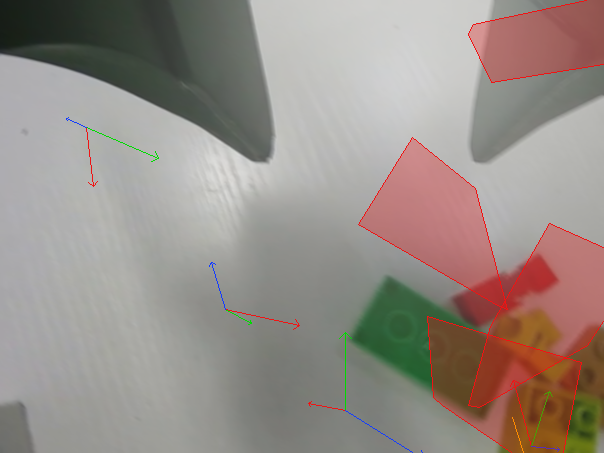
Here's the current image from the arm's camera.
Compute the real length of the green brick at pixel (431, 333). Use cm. It comes to about 6.3 cm.
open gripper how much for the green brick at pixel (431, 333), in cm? My estimate is 3.2 cm.
